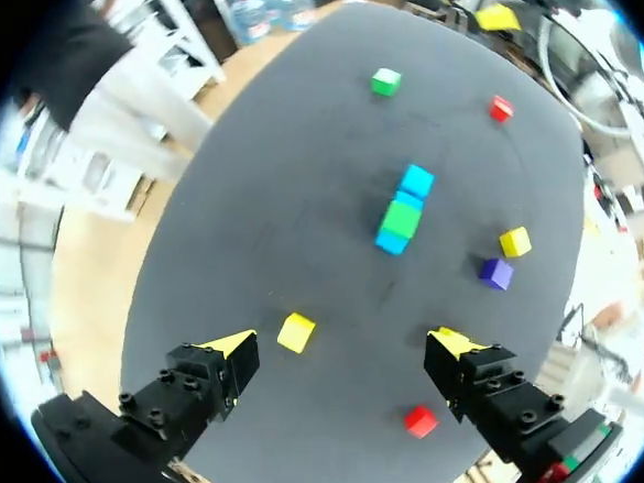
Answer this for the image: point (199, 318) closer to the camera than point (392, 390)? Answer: No
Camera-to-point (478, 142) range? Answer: ~27.3 centimetres
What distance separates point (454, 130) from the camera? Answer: ~27.9 centimetres
